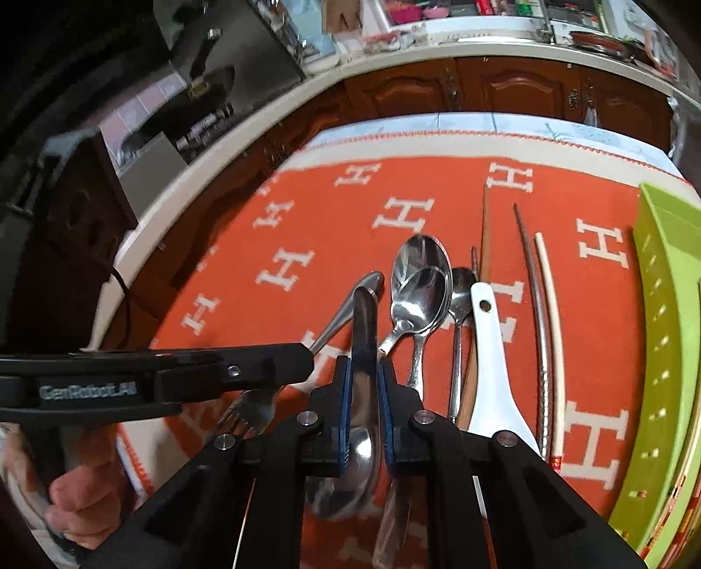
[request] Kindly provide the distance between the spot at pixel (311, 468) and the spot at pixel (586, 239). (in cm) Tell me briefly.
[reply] Around 22.7 cm.
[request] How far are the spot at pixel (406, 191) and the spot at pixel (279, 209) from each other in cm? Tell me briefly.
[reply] Around 16.3 cm.
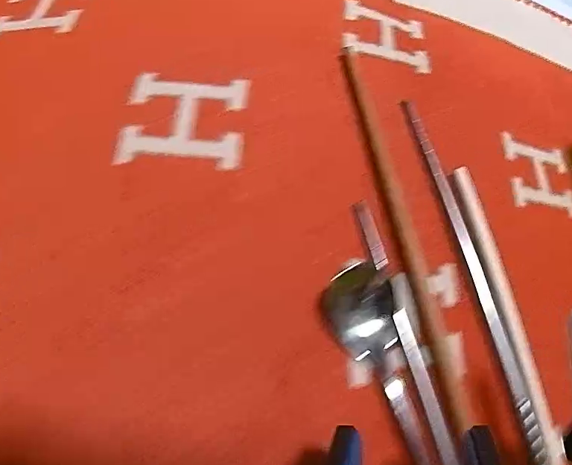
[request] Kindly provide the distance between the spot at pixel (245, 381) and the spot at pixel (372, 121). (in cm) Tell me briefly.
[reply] Around 12.0 cm.
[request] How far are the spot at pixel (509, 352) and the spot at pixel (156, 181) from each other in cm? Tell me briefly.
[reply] Around 15.0 cm.
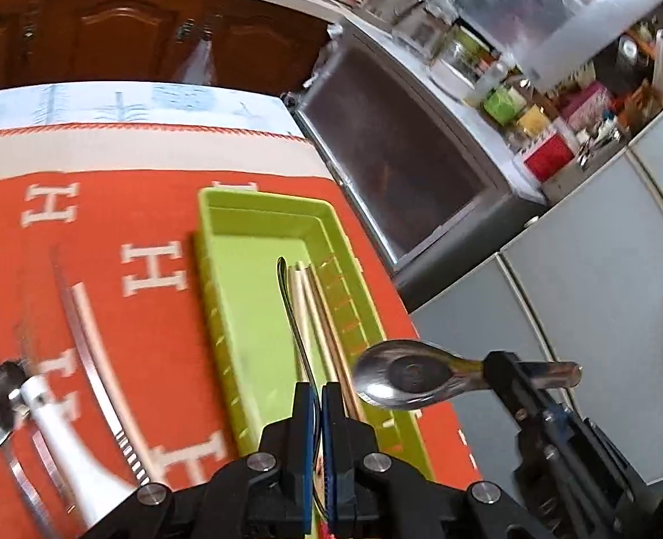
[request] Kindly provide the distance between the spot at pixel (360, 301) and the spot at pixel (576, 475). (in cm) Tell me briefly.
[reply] Around 20.2 cm.
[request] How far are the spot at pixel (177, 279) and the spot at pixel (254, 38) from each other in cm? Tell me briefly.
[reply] Around 77.8 cm.
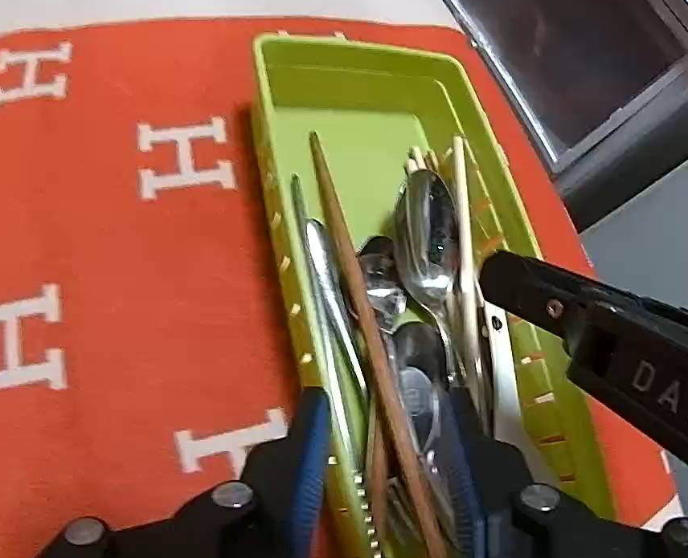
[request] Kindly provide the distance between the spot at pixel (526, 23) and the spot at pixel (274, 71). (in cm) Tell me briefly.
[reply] Around 60.8 cm.
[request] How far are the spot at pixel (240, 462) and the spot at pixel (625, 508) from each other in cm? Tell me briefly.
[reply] Around 22.2 cm.
